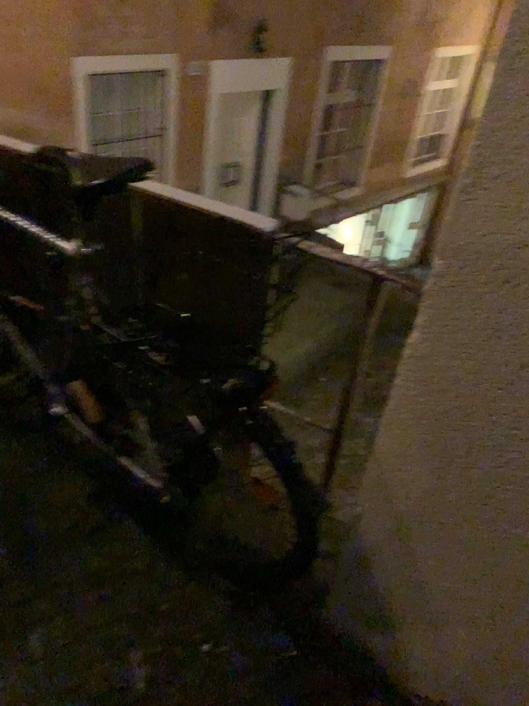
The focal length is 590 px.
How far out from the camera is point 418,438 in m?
1.04

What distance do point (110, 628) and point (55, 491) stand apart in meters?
0.47

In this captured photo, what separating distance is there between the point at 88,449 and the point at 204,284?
2.42ft

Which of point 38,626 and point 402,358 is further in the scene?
point 38,626

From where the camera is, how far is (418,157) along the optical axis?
0.84 meters

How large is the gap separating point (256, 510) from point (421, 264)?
96 centimetres

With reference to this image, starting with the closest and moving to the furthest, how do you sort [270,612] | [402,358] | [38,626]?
[402,358] → [38,626] → [270,612]

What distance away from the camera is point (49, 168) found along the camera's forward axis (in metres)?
1.52

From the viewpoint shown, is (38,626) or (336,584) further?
(336,584)

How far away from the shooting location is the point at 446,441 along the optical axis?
1016mm

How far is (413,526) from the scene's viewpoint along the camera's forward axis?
1141 millimetres

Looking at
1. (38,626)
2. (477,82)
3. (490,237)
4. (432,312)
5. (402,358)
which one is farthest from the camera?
(38,626)

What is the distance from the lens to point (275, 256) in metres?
1.30

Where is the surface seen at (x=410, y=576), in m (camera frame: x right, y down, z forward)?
(0.30, 0.48, 1.21)

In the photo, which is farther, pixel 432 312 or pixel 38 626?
pixel 38 626

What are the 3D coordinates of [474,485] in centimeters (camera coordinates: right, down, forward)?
(36, 24, 101)

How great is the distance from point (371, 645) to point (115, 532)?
0.74 meters

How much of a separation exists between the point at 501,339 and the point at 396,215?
0.80 ft

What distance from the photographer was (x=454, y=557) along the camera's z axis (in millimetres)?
1103

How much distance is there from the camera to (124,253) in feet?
5.09

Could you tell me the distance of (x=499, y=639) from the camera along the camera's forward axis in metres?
1.11

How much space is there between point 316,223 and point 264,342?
267mm

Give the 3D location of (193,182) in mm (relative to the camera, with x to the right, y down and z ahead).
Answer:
(-167, -386, 1387)
